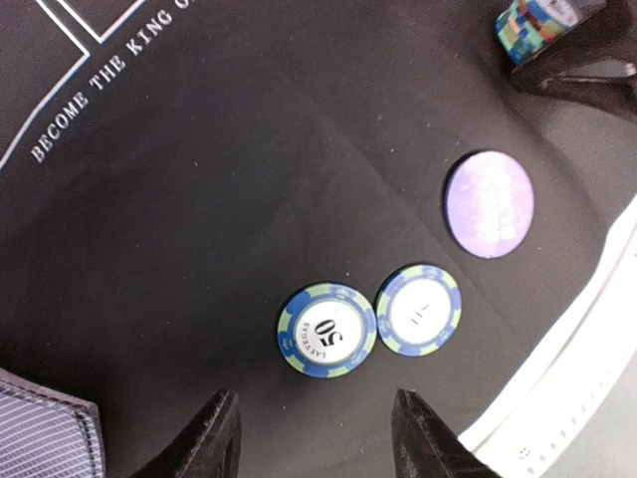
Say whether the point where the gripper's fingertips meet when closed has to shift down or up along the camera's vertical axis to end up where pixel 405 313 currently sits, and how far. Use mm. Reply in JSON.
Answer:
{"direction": "up", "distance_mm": 20}

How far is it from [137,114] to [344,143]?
82 millimetres

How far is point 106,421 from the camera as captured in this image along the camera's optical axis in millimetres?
119

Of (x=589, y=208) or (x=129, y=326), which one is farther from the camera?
(x=589, y=208)

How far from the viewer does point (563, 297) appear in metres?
0.148

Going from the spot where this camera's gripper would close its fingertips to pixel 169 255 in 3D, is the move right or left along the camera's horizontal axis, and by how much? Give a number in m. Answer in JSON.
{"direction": "left", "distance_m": 0.055}

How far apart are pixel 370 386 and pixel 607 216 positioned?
0.170 metres

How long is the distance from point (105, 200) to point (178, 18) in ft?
0.264

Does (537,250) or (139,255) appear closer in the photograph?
(139,255)

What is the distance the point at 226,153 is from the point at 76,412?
0.392ft

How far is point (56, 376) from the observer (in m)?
0.114

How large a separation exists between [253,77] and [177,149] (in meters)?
0.040

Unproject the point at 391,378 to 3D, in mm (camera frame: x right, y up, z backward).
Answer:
(33, -62, -136)

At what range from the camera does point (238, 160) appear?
0.122m

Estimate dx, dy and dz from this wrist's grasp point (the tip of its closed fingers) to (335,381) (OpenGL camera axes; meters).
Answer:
(0.008, -0.009, -0.039)

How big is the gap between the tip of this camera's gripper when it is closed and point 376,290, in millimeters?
55

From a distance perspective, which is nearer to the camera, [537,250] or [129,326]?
[129,326]

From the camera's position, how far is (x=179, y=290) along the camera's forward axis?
0.398 ft

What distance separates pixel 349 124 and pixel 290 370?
0.328 ft

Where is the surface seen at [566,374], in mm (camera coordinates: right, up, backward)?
(151, -84, -154)

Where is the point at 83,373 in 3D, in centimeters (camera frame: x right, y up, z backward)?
(-10.2, -6.1, -11.6)

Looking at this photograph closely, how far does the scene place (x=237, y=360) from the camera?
0.413ft

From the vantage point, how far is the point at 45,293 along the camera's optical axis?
0.112m

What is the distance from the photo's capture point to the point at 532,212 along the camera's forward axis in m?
0.141

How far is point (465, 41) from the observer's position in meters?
0.132
